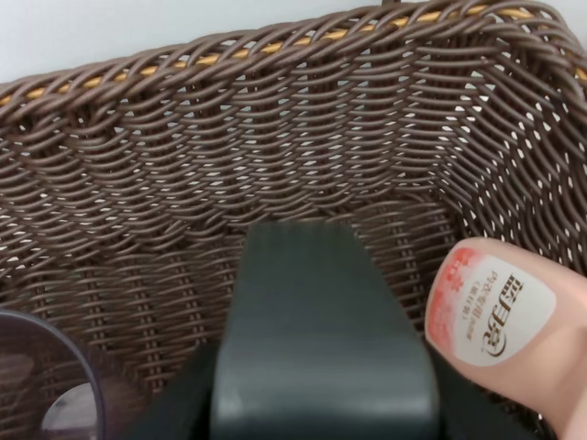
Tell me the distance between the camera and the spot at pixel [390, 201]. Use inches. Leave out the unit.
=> 10.6
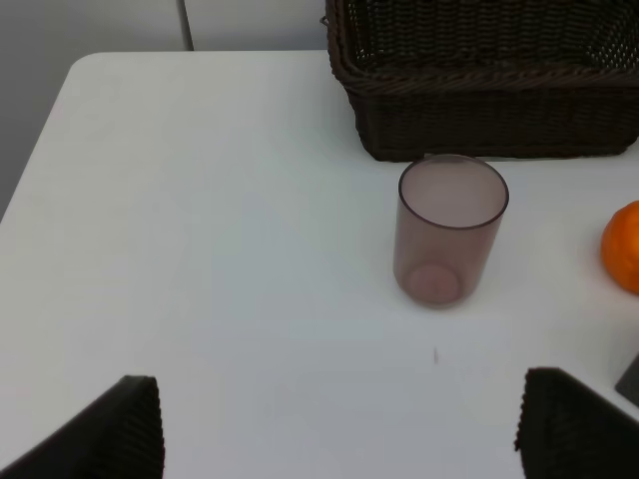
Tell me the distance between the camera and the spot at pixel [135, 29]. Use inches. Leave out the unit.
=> 25.8
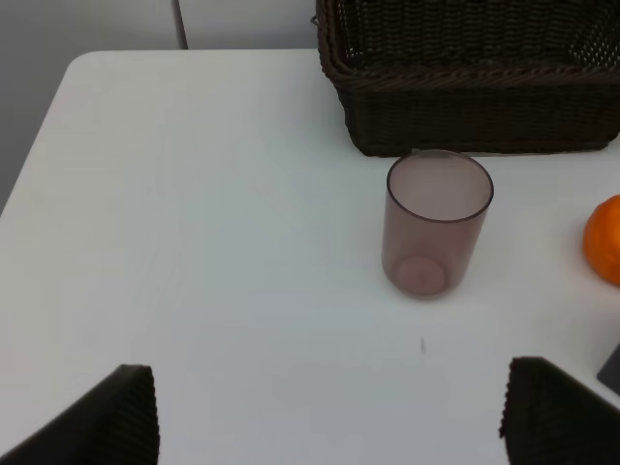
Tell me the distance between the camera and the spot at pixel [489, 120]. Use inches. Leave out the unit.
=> 19.5
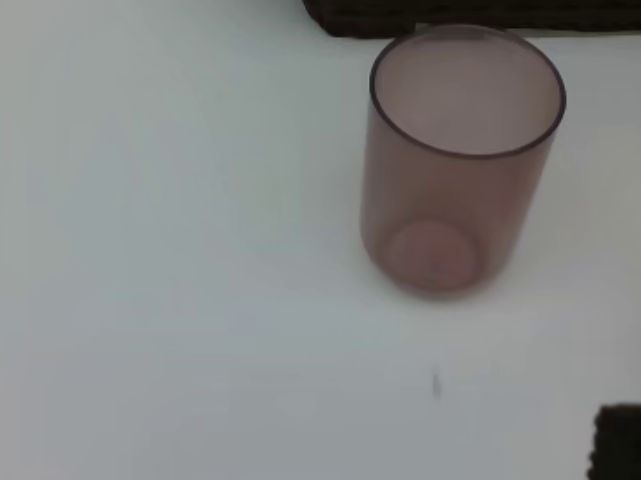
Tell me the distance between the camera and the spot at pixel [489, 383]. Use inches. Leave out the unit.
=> 16.7
